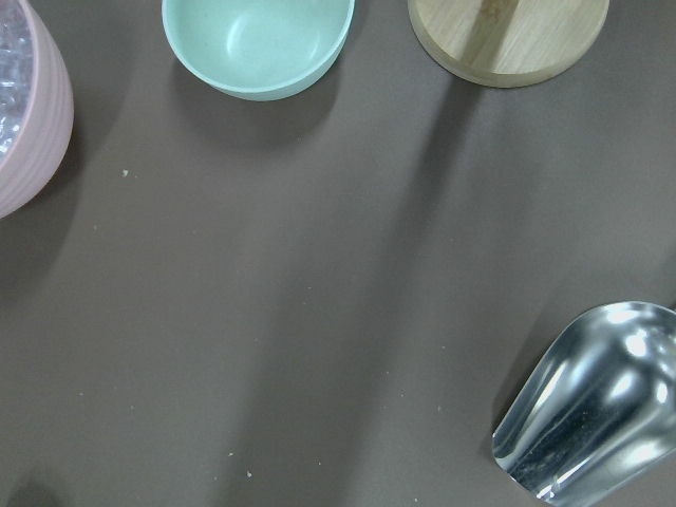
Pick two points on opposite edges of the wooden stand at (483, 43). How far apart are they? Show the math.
Actual size ≈ 12.4 cm
Edges: (421, 43), (592, 43)
Size in the image = 592 - 421 = 171 px
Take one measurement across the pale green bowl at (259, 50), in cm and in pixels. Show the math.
Actual size ≈ 11.5 cm
Edges: (173, 50), (340, 50)
Size in the image = 340 - 173 = 167 px
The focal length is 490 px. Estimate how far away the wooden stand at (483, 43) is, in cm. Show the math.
Depth = focal length × actual size / size in the image = 490 × 12.4 / 171 = 35.5 cm
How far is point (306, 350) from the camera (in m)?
0.356
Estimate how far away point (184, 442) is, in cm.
35.6
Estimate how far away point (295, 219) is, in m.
0.370
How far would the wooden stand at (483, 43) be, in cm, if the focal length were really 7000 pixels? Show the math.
Depth = focal length × actual size / size in the image = 7000 × 12.4 / 171 = 507.6 cm
